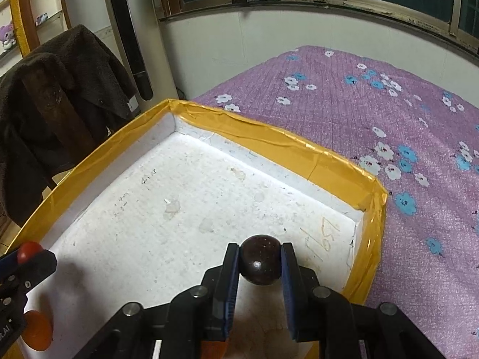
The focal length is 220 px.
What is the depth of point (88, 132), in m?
0.639
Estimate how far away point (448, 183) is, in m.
0.165
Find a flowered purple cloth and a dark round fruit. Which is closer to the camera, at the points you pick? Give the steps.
Flowered purple cloth: pixel (423, 130), depth ≈ 20.6 cm
Dark round fruit: pixel (261, 260), depth ≈ 10.4 cm
Compare the depths: 10.4 < 20.6
Answer: dark round fruit
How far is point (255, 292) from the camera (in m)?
0.127
